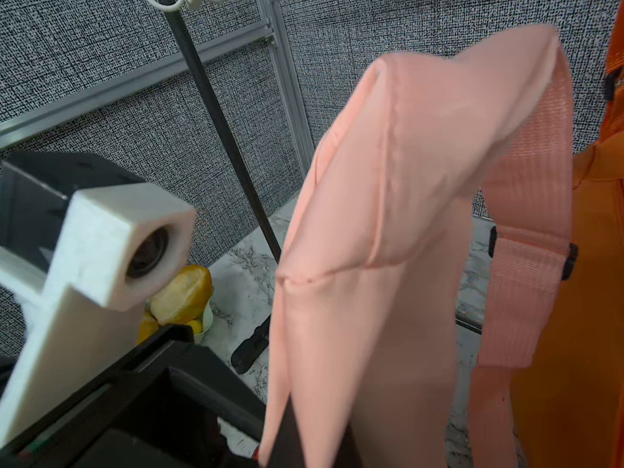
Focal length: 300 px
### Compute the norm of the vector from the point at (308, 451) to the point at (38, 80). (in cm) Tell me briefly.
Between the point at (308, 451) and the point at (38, 80), the distance is 66.9 cm.

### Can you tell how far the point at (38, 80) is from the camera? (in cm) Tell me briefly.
The point at (38, 80) appears at a camera distance of 48.6 cm.

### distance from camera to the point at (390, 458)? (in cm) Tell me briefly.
The point at (390, 458) sits 10.8 cm from the camera.

